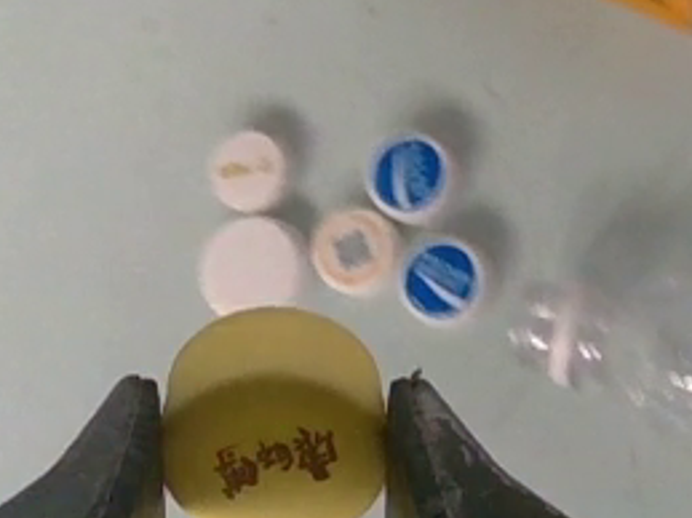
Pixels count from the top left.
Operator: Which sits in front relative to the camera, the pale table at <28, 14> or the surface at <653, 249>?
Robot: The surface at <653, 249>.
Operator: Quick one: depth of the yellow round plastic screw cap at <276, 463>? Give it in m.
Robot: Depth: 0.133 meters.
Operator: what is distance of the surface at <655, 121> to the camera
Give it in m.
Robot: It's about 0.377 meters away.
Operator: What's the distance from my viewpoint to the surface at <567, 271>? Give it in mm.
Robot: It's about 381 millimeters away.
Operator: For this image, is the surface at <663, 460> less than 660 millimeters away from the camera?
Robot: yes
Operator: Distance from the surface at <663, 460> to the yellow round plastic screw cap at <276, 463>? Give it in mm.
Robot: Approximately 259 millimeters.
